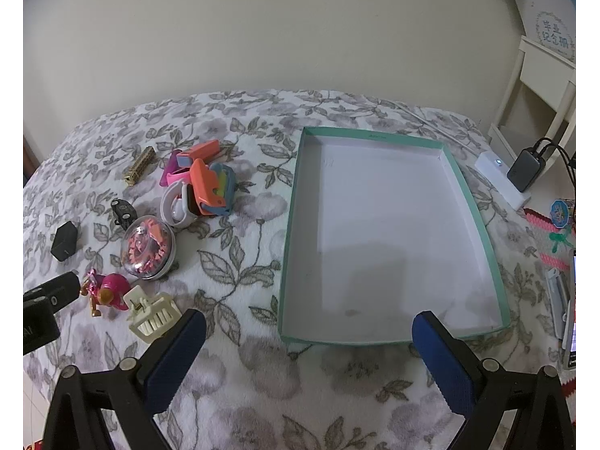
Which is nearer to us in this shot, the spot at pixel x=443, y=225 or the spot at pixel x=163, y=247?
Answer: It's the spot at pixel x=163, y=247.
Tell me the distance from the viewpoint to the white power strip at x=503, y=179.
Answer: Depth: 298mm.
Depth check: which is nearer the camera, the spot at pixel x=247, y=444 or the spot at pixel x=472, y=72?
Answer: It looks like the spot at pixel x=247, y=444 is nearer.
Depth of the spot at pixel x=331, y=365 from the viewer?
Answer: 186mm, roughly.
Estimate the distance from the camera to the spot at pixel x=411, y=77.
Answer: Its depth is about 442mm.
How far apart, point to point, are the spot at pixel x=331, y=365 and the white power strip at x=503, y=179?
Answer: They're about 378mm apart.
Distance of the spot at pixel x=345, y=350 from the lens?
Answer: 194mm, roughly.
